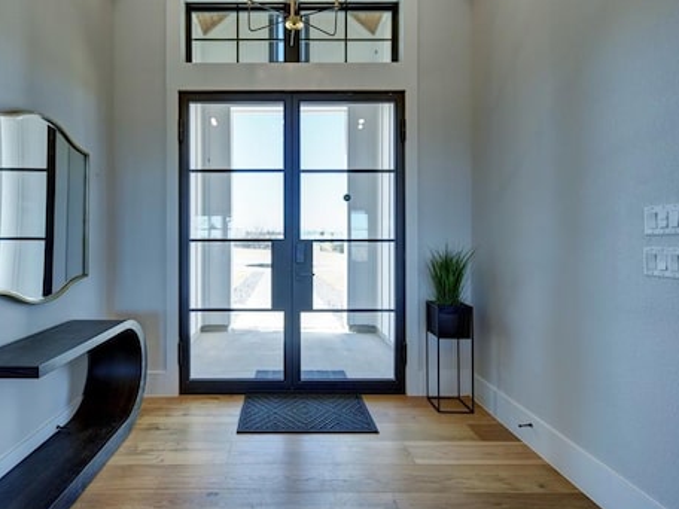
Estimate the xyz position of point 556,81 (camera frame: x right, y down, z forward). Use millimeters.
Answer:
(1191, -962, 2690)

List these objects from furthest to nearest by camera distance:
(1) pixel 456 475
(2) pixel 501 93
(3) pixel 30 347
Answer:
1. (2) pixel 501 93
2. (1) pixel 456 475
3. (3) pixel 30 347

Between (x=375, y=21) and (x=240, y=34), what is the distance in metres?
1.13

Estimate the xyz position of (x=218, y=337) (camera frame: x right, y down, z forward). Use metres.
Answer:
(-1.00, 0.68, 3.84)

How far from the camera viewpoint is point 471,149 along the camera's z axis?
12.8 ft

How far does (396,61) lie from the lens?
3868 millimetres

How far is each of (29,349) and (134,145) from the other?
6.69 feet

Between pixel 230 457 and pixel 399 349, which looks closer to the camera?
pixel 230 457

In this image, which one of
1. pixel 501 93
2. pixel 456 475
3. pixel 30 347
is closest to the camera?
pixel 30 347

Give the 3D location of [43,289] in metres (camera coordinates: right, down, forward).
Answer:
(-1.64, 0.19, 2.53)

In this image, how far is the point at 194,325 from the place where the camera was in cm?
381

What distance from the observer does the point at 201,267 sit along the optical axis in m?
3.80

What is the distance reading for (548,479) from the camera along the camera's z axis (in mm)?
2598

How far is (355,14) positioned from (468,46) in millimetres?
965

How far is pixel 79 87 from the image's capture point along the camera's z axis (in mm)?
3071

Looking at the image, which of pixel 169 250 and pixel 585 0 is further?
pixel 169 250

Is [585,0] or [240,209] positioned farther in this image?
[240,209]

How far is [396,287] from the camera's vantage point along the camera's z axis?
3905 millimetres

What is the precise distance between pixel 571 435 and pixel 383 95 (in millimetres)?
2705

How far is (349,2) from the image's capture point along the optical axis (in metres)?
3.89

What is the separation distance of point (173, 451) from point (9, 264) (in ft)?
4.59

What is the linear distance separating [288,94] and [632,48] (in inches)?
94.0

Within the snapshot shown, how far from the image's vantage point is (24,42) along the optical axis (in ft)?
7.94
